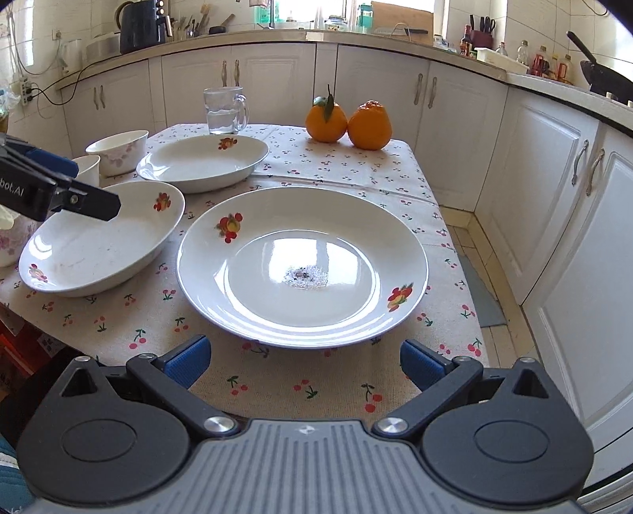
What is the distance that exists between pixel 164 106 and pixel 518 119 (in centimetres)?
161.7

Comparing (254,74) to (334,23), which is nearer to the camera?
(254,74)

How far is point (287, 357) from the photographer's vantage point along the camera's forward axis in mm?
175

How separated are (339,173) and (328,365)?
0.306m

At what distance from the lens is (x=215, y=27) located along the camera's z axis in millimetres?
1213

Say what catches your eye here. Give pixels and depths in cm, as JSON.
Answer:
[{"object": "cherry-print cloth", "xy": [336, 166], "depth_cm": 42.3}]

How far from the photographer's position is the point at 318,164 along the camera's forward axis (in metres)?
0.424

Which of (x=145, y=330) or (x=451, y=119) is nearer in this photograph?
(x=145, y=330)

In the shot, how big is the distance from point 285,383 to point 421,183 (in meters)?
0.362

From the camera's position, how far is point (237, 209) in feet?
0.841

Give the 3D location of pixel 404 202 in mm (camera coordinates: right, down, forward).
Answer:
(122, -86, 347)

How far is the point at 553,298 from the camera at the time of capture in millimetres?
650

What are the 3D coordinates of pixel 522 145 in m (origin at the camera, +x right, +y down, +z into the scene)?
(0.829, -0.484, 0.825)

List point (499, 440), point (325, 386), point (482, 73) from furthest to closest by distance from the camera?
point (482, 73)
point (325, 386)
point (499, 440)

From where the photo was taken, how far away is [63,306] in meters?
0.184

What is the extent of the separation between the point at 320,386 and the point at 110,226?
271mm

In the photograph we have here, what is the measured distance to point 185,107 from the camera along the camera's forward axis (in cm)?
118.8

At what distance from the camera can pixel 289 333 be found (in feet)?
0.587
